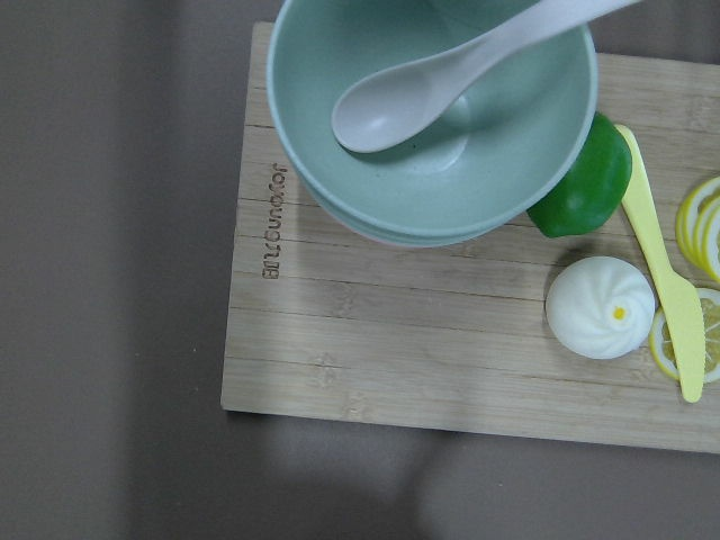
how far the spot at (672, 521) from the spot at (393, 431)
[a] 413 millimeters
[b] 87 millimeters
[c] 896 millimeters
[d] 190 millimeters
d
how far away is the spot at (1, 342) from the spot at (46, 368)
34 millimeters
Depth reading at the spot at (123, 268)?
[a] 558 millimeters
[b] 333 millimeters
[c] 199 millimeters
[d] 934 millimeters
b
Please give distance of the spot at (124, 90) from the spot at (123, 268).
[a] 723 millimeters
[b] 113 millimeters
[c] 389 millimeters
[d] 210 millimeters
b
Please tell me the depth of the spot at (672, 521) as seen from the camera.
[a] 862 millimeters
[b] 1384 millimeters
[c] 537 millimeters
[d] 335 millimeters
d
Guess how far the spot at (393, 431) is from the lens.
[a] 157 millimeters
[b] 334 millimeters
b
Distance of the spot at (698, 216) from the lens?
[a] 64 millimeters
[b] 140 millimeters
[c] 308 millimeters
c
